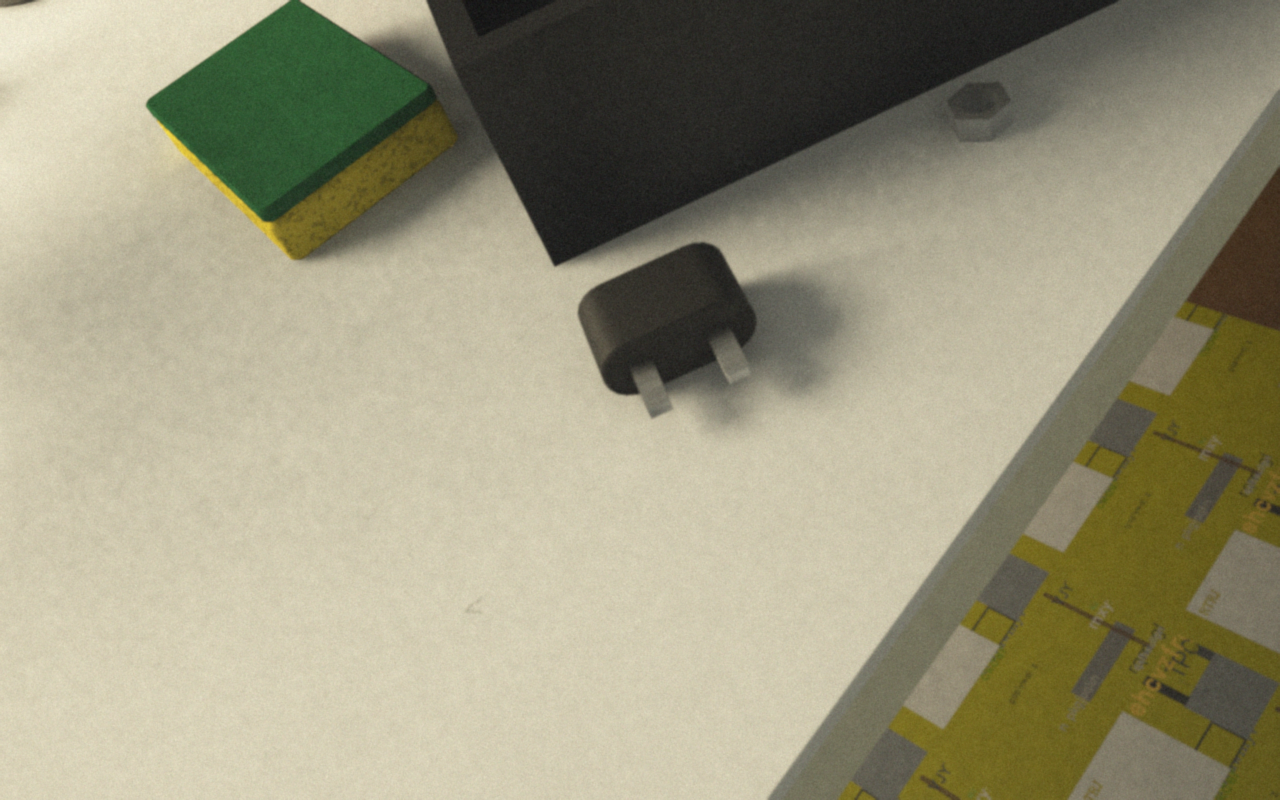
What is the direct line distance between the nut at (x=984, y=103) and the sponge at (x=303, y=125)?
Answer:
Close to 226 mm.
What is the depth value of the sponge at (x=303, y=125)?
Answer:
423 mm or so.
Based on this photo, what's the distance between the surface at (x=1060, y=497) and the plug at (x=668, y=323)?
Answer:
Around 1123 mm.
For this image, determine the depth of the plug at (x=668, y=323).
Answer:
I'd estimate 318 mm.
I want to know how far the nut at (x=984, y=103) is from the camera.
Answer:
It's about 359 mm away.
What's the spatial distance between the surface at (x=1066, y=170) and the surface at (x=475, y=256)?
Answer:
Around 178 mm.
Report the depth value at the surface at (x=108, y=467).
Answer:
Approximately 382 mm.
how far away is the surface at (x=606, y=57) from the camera in this shot
Answer:
Approximately 332 mm.
